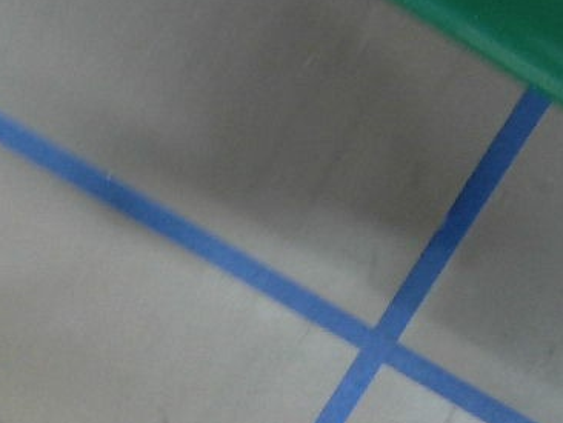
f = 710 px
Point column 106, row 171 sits 247 millimetres from the camera.
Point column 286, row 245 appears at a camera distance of 246 millimetres.
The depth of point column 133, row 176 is 246 millimetres.
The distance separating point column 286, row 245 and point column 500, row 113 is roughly 84 millimetres.
